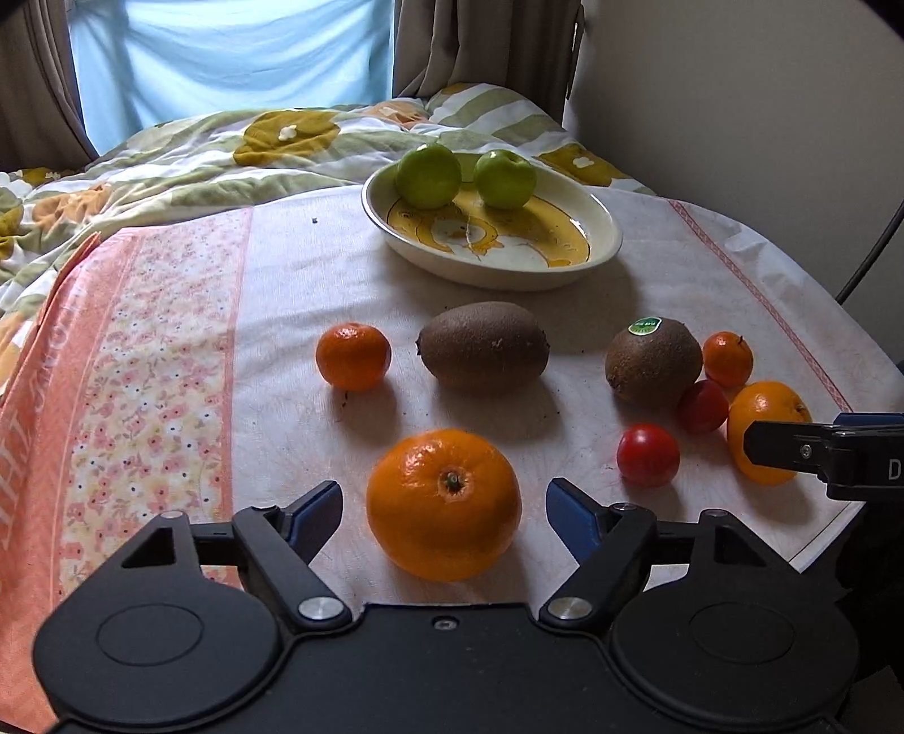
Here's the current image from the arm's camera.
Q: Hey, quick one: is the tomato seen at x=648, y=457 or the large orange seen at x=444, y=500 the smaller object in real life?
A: The tomato.
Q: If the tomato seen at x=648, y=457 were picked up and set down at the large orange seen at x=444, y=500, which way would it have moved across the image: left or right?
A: Left.
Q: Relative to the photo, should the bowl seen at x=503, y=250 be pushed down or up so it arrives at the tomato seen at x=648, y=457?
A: Down.
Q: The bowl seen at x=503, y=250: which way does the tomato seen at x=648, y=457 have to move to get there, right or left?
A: Left.
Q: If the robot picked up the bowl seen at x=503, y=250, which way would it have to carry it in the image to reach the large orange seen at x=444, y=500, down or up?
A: Down.
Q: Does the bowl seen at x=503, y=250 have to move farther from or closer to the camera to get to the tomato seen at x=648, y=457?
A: Closer.
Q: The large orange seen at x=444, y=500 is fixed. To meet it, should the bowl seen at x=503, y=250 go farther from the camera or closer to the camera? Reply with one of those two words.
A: Closer.
